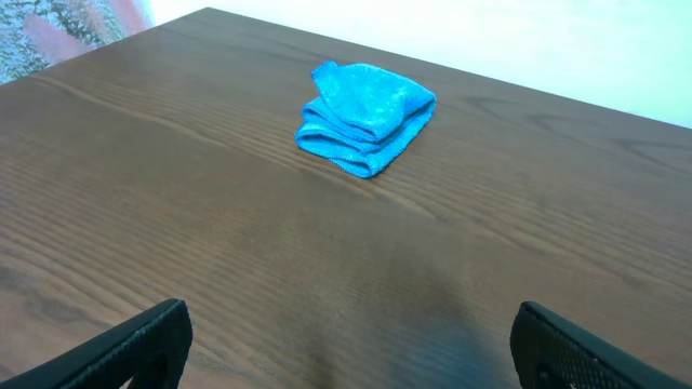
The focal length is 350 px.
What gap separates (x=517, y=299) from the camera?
0.27 meters

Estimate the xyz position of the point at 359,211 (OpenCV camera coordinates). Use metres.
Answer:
(0.010, 0.014, 0.322)

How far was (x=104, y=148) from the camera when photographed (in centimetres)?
35.1

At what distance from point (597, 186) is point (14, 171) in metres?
0.58

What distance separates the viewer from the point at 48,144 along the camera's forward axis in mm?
349

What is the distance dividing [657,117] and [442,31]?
1.119 ft

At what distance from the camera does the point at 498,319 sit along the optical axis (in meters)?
0.26

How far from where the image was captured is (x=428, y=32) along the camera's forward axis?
55.9 centimetres

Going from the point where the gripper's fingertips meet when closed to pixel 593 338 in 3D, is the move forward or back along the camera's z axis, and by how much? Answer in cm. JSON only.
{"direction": "back", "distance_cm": 2.4}

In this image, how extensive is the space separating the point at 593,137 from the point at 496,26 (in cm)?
21.1

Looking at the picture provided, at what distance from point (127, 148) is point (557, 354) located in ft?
1.30

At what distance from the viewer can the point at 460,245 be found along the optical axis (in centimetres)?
30.3

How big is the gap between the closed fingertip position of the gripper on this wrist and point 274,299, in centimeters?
16.9

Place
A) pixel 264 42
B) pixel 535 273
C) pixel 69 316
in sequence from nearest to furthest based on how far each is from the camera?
pixel 69 316, pixel 535 273, pixel 264 42

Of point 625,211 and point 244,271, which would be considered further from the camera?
point 625,211

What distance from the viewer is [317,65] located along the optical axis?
53.6 cm

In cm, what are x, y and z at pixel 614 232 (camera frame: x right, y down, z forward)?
(25.4, 3.6, 33.2)

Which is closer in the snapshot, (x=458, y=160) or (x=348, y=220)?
(x=348, y=220)

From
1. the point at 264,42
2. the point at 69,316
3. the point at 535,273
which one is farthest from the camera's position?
the point at 264,42

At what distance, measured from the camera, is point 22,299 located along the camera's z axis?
23.3 cm

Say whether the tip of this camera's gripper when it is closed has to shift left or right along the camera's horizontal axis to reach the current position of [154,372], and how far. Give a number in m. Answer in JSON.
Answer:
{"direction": "left", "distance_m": 0.045}

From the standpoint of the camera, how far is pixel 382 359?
0.745 ft

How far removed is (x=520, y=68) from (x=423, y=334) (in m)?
0.47

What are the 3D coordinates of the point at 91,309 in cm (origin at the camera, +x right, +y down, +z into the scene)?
(-17.2, 7.6, 23.2)

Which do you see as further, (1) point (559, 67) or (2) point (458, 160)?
(1) point (559, 67)

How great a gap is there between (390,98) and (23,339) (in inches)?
14.29

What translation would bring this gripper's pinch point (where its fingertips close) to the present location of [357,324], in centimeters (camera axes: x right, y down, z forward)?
(0.7, 5.6, 14.7)
